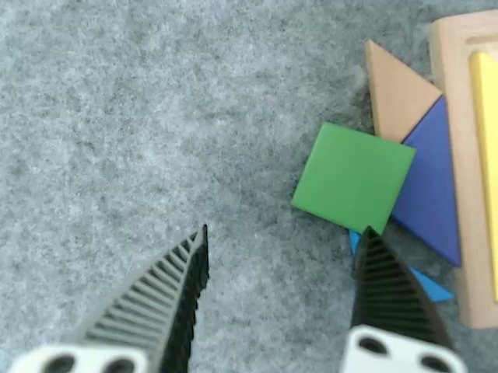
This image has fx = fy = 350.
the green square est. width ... 3.4cm.
